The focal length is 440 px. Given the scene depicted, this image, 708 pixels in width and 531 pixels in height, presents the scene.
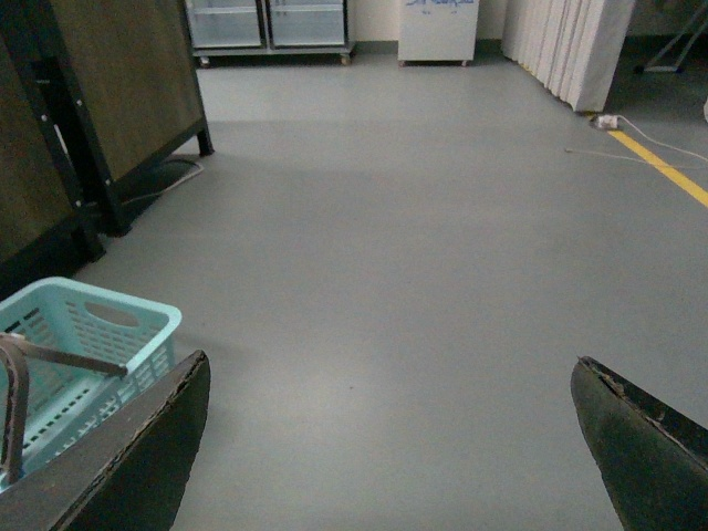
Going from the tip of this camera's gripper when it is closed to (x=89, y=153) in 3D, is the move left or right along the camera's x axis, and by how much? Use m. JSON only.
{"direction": "left", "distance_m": 0.678}

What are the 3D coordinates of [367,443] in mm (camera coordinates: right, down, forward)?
(22, 272, 693)

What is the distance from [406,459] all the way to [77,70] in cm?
113.7

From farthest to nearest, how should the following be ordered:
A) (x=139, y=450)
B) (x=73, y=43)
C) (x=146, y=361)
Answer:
(x=73, y=43), (x=146, y=361), (x=139, y=450)

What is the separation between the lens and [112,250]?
120.5cm

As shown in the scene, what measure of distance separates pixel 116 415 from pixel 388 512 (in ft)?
2.030

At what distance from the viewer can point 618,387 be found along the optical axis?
0.280 ft

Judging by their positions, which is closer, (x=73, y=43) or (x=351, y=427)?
(x=351, y=427)

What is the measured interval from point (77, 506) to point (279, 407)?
0.728 metres

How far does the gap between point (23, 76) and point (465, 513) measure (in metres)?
1.174

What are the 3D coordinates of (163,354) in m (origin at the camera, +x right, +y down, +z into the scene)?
(-0.274, 0.120, 0.630)

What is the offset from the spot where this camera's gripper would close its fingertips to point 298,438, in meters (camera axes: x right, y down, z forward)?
(-0.097, 0.246, 0.603)

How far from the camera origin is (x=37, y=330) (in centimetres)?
72.8

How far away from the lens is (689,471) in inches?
2.71

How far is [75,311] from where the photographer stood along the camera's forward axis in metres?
0.730

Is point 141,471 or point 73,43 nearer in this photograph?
point 141,471

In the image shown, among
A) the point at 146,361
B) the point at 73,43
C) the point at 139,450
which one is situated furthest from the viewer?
the point at 73,43

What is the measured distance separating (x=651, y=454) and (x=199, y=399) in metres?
0.086

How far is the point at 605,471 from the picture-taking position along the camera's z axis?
0.088 metres

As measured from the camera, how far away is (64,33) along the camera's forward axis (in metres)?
1.008

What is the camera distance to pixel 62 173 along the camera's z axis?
1.036m

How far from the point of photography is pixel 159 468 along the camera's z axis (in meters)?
0.078

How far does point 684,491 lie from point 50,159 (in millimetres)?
1224

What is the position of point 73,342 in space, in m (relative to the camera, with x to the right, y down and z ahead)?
(-0.488, 0.124, 0.760)

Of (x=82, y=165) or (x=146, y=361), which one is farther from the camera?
(x=82, y=165)

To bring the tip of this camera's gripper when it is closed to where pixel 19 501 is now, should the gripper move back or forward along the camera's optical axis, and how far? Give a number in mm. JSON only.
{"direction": "back", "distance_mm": 41}

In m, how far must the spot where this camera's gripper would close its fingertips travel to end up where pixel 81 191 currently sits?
1.265
